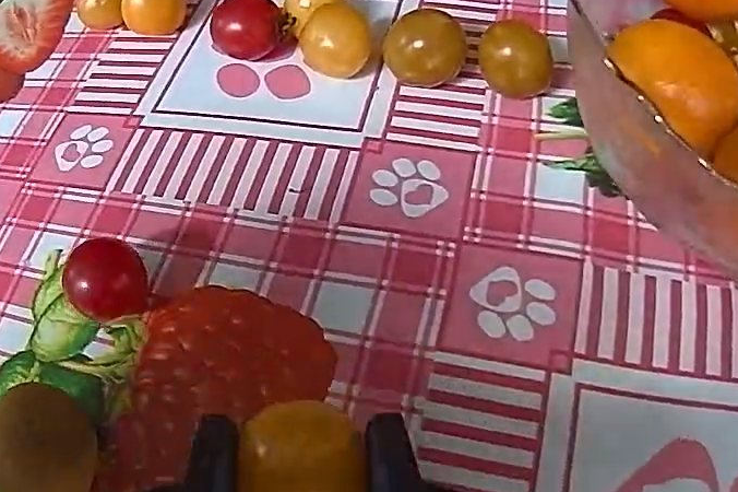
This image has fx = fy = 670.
If you push the brown-green fruit near (38, 452) toward the centre of the photo, on which side of it are you, right or left?
left
In which direction, right or left, would the small red tomato near (103, 277) travel across the frame if it were taken away from the middle?
left
Suppose the yellow tomato near (301, 472) and the small red tomato near (103, 277) swapped spots. In the image, which side of the small red tomato near (103, 277) would the yellow tomato near (301, 472) then be on: left or right?
left
Which way would a fan aimed from the yellow tomato near (301, 472) at the brown-green fruit near (38, 452) push the air, left or right as seen by the camera?
left
